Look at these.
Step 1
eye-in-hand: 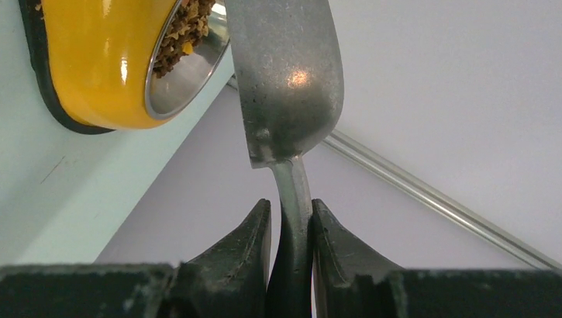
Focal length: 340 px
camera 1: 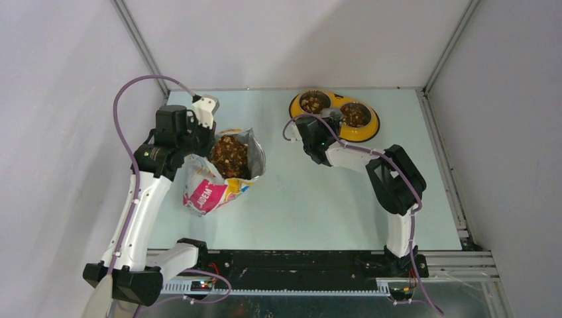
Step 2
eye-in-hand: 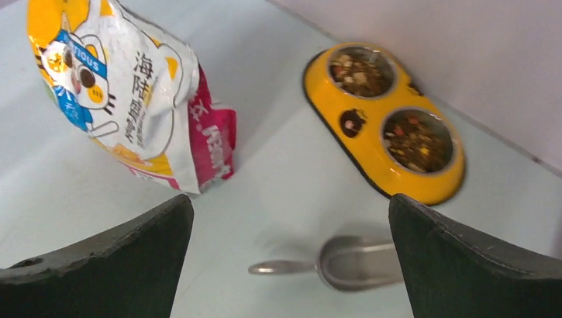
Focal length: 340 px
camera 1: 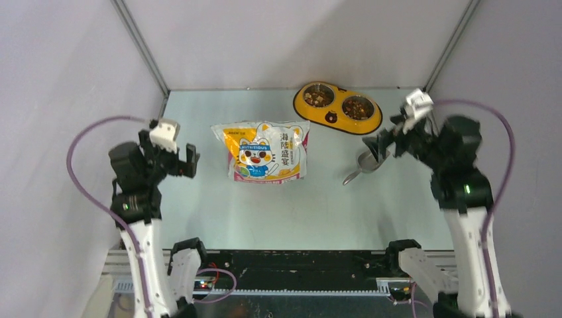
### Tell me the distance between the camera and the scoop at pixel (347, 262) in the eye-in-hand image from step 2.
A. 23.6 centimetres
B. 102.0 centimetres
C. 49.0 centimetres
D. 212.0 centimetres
C

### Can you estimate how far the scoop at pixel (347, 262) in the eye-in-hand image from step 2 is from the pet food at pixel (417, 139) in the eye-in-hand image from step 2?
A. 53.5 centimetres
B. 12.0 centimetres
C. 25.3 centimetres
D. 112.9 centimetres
C

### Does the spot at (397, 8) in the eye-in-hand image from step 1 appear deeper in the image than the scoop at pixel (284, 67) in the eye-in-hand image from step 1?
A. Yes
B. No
A

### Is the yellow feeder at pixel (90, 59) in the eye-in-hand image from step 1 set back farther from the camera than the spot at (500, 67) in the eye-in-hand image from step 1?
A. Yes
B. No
B

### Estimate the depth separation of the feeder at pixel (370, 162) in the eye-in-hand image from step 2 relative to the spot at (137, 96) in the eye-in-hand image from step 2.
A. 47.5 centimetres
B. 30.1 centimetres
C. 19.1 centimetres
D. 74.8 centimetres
C

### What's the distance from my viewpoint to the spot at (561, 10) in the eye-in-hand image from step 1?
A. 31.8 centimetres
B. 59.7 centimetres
A

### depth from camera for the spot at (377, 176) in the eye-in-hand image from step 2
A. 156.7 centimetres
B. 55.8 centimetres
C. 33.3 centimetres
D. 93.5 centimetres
B

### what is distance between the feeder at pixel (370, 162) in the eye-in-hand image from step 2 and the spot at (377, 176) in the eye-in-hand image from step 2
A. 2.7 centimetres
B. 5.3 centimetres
A

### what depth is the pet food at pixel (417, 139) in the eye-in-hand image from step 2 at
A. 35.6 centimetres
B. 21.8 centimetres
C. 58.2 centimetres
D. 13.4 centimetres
C

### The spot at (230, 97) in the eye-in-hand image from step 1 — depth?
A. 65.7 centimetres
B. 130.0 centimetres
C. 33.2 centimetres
A

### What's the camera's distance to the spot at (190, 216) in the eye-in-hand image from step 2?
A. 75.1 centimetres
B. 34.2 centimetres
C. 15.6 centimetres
C

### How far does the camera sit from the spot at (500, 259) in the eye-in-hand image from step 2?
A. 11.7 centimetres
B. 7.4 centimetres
B

